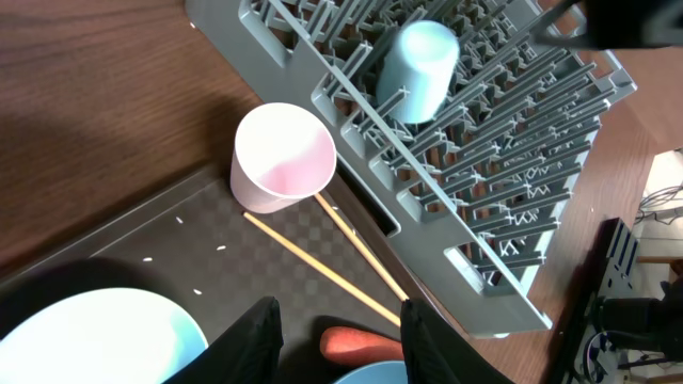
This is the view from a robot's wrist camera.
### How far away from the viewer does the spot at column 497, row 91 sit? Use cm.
about 51.7 cm

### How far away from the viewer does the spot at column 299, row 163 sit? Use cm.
about 29.9 cm

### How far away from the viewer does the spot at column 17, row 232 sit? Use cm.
about 23.9 cm

